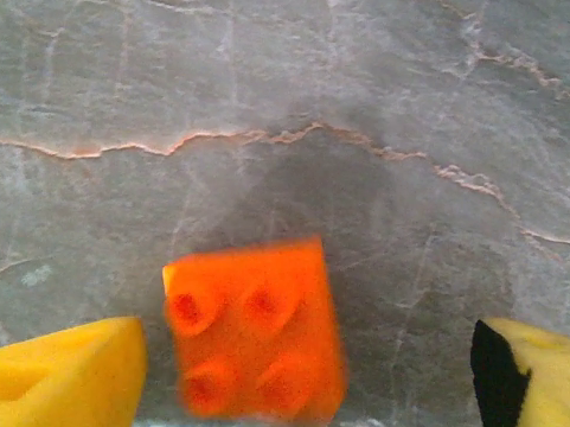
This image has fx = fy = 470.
| planar end effector move to the orange brick at pixel x=250, y=318 | left 1.0 centimetres, up 0.9 centimetres |
| depth reading for the orange brick at pixel x=250, y=318 | 8.8 centimetres |
